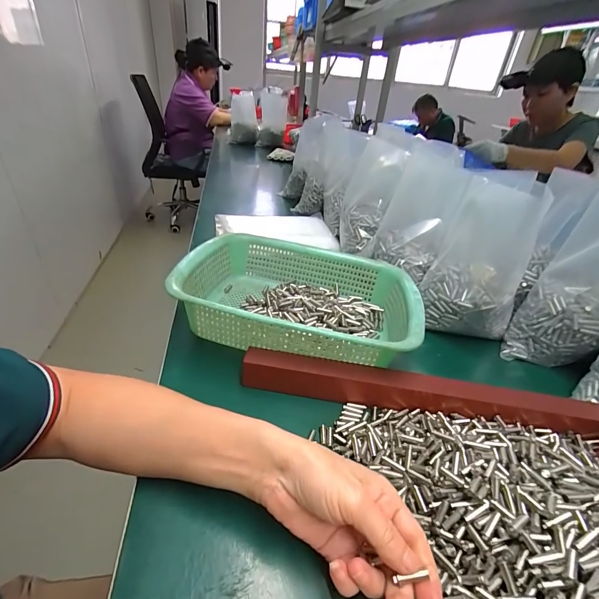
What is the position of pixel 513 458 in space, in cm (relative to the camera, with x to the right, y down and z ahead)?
(18.3, 13.6, 28.4)

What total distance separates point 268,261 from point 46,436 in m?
0.361

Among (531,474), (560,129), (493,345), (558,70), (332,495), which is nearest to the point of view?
(332,495)

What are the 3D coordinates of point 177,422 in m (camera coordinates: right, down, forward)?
(-0.096, 0.096, 0.262)

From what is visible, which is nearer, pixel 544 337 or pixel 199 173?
pixel 544 337

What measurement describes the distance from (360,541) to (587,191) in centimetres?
49.7

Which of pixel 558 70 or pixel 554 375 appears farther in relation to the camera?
pixel 558 70

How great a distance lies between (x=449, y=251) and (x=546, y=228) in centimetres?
14.5

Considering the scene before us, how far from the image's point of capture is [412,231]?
53.9cm

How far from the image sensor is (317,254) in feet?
1.728

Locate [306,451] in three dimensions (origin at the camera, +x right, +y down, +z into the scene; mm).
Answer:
(5, 105, 229)

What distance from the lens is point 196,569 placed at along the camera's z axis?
0.747ft

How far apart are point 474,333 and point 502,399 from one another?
150 mm

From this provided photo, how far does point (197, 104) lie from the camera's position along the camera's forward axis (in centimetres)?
215.6

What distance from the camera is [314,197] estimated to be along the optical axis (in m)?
0.856

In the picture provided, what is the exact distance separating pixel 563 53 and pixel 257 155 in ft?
3.890

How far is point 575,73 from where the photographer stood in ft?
3.564

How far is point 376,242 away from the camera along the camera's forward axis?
55.7 centimetres

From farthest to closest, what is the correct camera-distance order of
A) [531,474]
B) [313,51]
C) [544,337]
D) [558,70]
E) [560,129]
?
1. [313,51]
2. [560,129]
3. [558,70]
4. [544,337]
5. [531,474]

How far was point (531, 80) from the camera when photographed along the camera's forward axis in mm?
1109

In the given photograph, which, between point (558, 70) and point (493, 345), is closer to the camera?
point (493, 345)

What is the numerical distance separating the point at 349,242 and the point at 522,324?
0.330m

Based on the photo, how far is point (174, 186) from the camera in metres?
2.565
